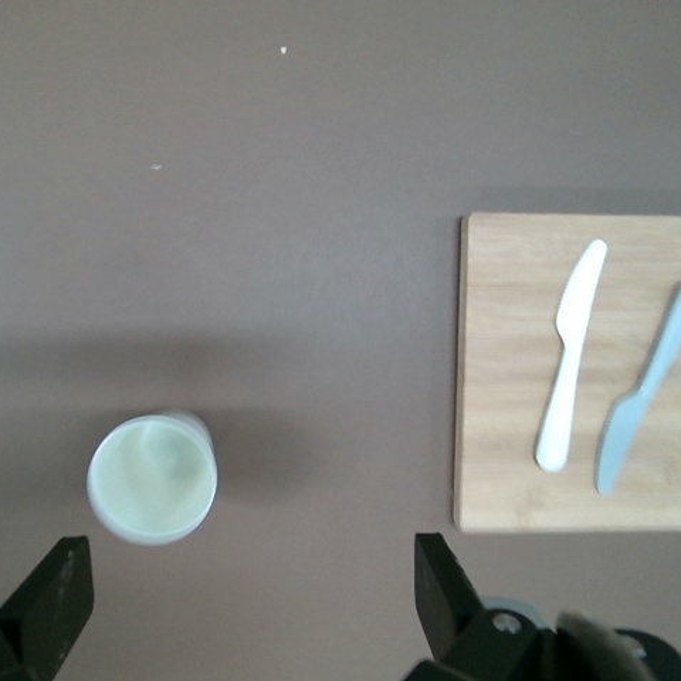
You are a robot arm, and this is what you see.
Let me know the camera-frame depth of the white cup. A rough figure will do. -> Around 14 inches
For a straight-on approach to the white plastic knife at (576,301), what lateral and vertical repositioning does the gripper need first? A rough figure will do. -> 9 inches to the right; 2 inches up
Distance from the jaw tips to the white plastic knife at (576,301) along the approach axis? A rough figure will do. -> Around 10 inches
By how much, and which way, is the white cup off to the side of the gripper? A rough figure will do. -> 3 inches to the left
